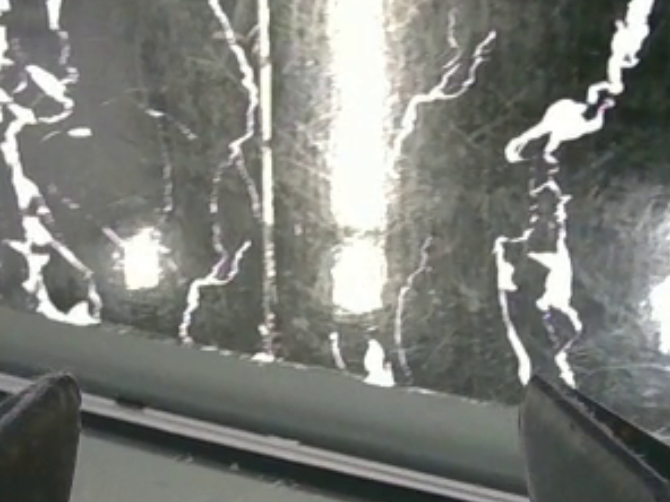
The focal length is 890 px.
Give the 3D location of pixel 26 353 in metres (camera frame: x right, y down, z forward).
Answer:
(-0.108, 0.036, 0.305)

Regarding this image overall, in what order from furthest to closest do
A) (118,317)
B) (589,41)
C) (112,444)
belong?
1. (112,444)
2. (118,317)
3. (589,41)

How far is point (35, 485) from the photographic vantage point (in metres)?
0.123

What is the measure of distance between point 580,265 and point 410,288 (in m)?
0.044

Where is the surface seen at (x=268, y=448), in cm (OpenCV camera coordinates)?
(-2.1, 6.3, 28.1)

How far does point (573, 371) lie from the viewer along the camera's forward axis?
0.742 feet

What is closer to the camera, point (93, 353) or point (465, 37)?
point (465, 37)

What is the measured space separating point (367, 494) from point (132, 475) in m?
0.085

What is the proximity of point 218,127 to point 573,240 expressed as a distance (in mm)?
96

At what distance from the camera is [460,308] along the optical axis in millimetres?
231

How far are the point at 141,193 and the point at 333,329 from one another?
68mm

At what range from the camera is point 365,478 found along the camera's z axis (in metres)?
0.271

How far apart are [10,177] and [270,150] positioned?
9.1cm

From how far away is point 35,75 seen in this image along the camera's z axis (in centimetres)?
25.4

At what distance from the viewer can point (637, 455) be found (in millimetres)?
106

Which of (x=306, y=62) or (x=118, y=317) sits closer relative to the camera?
(x=306, y=62)

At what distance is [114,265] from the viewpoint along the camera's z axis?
269mm

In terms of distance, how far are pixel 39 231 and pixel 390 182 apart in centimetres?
11.8

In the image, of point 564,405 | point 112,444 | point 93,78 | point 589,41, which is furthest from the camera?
point 112,444

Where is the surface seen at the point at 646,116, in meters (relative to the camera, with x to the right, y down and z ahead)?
(0.068, -0.029, 0.197)

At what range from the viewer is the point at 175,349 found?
0.275m

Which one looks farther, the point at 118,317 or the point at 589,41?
the point at 118,317

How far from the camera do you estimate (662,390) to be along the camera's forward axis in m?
0.219
